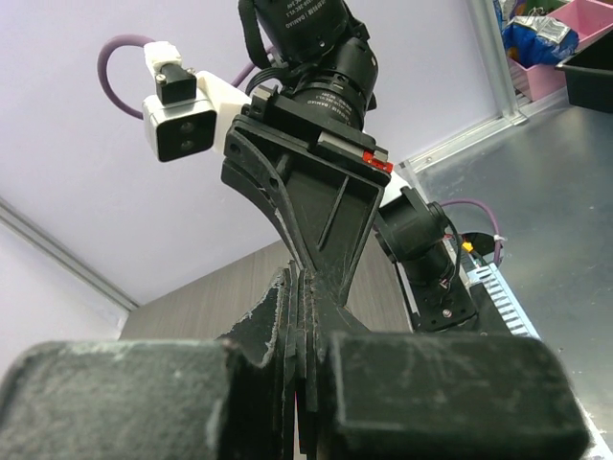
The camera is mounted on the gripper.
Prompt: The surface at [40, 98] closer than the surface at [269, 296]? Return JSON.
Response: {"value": false}

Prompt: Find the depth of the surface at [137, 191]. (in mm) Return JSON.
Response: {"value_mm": 796}

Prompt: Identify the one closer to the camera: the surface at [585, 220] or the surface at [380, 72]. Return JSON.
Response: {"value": "surface at [585, 220]"}

